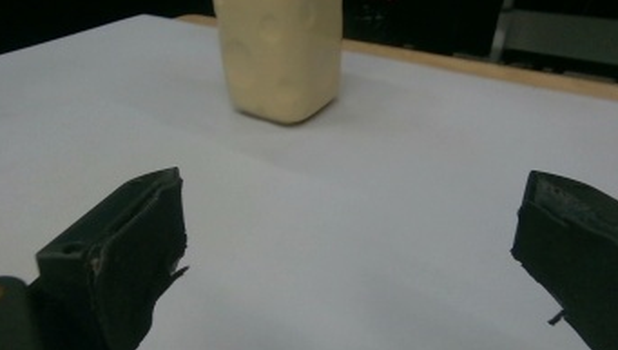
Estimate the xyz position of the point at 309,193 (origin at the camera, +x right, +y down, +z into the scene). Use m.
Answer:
(0.000, 0.012, 0.258)

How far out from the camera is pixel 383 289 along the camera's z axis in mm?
196

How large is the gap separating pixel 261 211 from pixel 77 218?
0.116 meters

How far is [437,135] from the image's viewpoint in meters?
0.312

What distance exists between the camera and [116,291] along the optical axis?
0.217 feet

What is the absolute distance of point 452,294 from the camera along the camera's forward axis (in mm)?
192

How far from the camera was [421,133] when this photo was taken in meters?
0.316

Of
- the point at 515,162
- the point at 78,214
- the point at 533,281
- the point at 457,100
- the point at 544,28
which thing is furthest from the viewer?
the point at 544,28

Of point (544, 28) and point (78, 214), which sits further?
point (544, 28)

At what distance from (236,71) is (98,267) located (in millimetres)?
277

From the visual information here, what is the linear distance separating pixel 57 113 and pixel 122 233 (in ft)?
1.198

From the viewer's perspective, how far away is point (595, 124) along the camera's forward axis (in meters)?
0.319

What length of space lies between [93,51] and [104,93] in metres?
0.149

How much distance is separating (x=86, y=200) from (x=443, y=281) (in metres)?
0.226

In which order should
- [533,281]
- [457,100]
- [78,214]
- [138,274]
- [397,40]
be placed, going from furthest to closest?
[397,40]
[457,100]
[78,214]
[533,281]
[138,274]

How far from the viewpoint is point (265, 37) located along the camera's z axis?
28.4cm

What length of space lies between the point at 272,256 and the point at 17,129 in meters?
0.281

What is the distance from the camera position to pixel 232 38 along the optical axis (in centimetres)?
30.2

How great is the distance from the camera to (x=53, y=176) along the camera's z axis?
282mm

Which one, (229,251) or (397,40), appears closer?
(229,251)

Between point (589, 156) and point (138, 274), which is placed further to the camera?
point (589, 156)

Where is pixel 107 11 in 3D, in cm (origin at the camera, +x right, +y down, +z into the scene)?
(-40.9, -33.2, 79.1)

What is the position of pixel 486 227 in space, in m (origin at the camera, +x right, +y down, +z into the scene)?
(0.103, 0.030, 0.227)
